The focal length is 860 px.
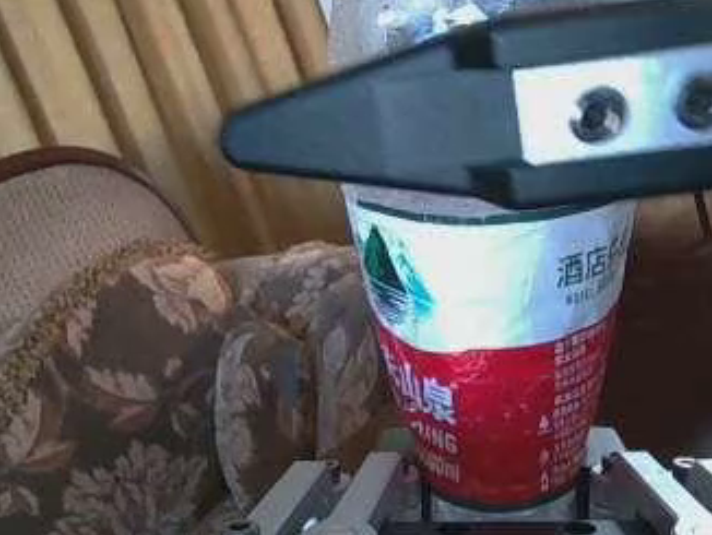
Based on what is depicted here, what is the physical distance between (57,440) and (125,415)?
111 millimetres

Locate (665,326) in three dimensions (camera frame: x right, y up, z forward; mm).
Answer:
(250, -48, 674)

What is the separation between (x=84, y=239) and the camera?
1.709 m

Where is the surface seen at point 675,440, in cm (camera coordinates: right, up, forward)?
(19.9, -10.8, 52.0)

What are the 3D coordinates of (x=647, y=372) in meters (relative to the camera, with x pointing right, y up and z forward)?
(0.214, -0.077, 0.614)

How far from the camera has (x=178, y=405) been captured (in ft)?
5.077

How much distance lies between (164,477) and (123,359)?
0.694ft

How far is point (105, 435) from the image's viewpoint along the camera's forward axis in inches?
58.15

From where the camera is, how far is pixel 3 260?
163.8 centimetres

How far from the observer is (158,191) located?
1.907 m

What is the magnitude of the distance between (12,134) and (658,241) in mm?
1757

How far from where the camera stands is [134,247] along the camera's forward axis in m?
1.600

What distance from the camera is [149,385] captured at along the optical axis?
1.533 m

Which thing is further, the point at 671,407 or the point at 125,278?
the point at 125,278

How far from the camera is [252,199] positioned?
273.2 centimetres

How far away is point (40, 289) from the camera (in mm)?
1633

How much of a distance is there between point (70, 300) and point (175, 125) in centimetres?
118.1

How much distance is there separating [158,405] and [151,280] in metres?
0.220

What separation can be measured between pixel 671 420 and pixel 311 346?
856 millimetres

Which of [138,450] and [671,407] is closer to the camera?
[671,407]
